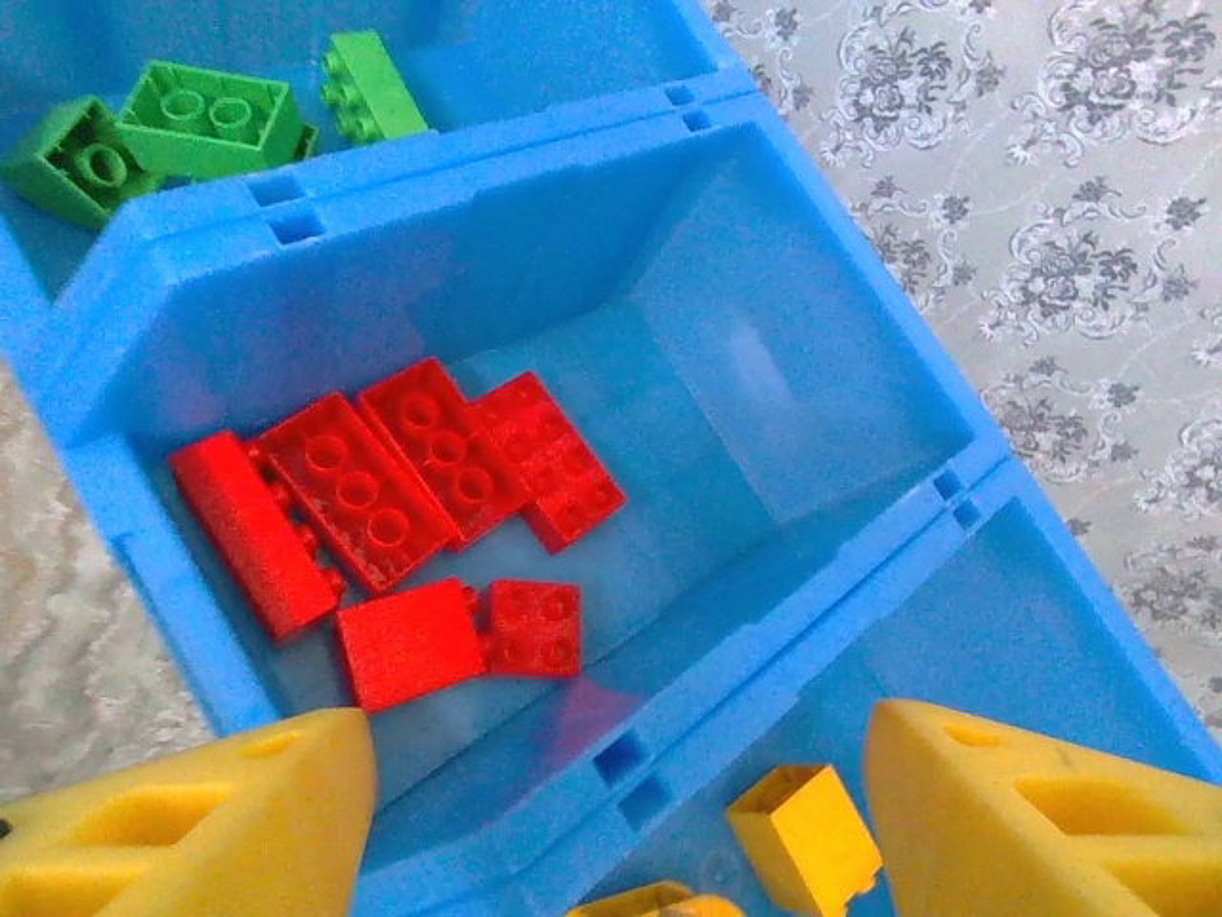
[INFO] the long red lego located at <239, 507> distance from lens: 0.220 meters
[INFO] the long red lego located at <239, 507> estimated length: 0.064 meters
